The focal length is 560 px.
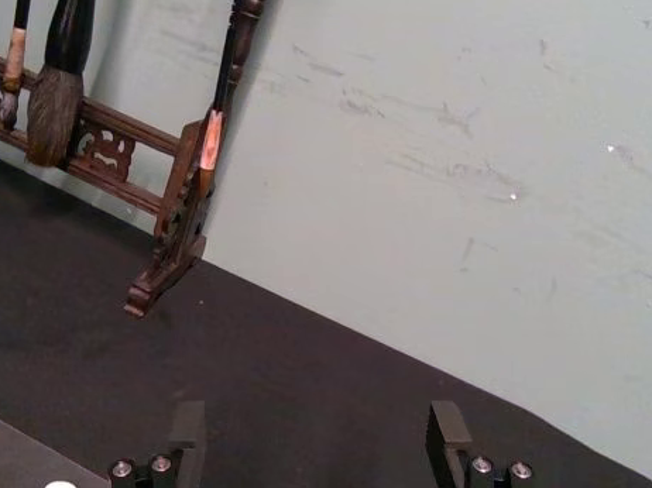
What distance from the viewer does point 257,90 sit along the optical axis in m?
0.392

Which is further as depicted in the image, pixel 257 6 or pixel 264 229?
pixel 264 229

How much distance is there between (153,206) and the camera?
38.0 cm

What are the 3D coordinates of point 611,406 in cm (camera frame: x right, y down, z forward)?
(20.6, 11.8, 41.1)

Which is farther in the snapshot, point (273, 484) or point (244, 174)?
point (244, 174)

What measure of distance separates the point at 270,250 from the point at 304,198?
52mm

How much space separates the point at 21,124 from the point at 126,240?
115mm

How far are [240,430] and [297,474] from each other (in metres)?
0.039

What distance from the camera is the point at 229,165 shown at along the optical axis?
41.7cm

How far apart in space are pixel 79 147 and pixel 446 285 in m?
0.280

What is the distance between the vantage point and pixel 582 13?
33.1 centimetres

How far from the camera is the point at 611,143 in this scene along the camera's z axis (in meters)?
0.351

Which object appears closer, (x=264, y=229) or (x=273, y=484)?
(x=273, y=484)

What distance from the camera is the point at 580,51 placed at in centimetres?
33.8

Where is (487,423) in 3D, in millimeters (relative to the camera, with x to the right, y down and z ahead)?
(113, 126, 397)

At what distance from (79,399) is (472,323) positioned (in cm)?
27.1

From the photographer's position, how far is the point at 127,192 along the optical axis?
14.97 inches

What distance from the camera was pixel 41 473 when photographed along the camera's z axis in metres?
0.241

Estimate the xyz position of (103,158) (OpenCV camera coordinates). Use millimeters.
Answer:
(-156, -60, 381)

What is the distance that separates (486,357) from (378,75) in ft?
0.721

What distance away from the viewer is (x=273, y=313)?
0.418m
